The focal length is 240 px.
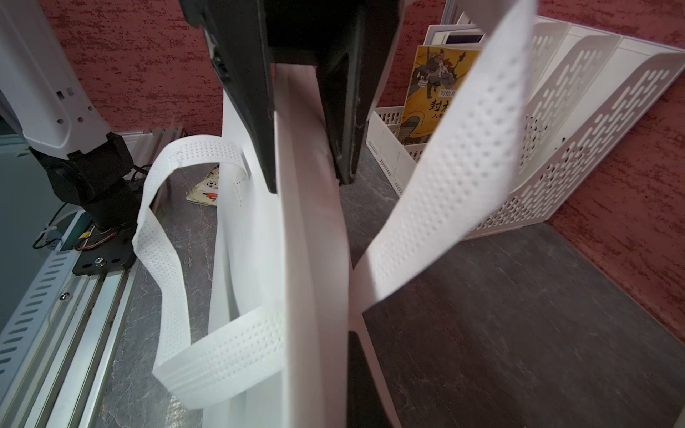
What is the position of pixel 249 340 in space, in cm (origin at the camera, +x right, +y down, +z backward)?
(-3.6, 4.9, -9.7)

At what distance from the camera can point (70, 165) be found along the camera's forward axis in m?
0.29

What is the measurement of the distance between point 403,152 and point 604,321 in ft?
1.23

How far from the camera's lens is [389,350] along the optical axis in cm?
30.0

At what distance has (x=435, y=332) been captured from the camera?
0.32m

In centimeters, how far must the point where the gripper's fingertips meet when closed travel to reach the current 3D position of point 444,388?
25.9

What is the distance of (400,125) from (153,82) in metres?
0.57

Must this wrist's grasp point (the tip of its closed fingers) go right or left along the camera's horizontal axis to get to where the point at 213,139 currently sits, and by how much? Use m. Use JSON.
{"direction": "left", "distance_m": 0.085}

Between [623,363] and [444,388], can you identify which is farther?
[623,363]

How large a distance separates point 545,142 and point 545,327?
11.78 inches

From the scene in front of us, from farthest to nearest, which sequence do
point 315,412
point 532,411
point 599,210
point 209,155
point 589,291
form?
point 599,210 > point 589,291 > point 532,411 > point 209,155 > point 315,412

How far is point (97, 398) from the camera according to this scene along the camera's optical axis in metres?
0.26

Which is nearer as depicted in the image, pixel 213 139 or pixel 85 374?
pixel 213 139

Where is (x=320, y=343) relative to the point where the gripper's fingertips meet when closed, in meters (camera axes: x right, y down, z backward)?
(-0.006, -0.012, 0.022)

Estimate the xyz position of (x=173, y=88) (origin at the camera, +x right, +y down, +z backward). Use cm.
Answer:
(-39.7, -27.0, -57.7)

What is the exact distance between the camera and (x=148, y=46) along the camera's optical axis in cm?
51.5

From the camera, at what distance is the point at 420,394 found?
27.1 cm

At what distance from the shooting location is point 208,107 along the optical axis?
622 millimetres

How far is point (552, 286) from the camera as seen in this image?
0.37 meters

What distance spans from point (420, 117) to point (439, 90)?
0.05m

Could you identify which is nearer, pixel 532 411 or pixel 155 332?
pixel 532 411

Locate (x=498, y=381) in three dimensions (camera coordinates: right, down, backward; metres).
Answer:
(0.189, 0.190, -0.283)

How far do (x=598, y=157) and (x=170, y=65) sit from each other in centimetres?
83.4

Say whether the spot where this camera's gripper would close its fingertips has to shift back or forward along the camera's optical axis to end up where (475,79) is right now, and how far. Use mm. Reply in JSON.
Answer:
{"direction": "back", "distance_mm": 47}

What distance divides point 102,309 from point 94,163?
0.18m

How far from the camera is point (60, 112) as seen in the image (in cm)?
27.0

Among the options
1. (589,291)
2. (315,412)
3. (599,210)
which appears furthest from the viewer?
(599,210)
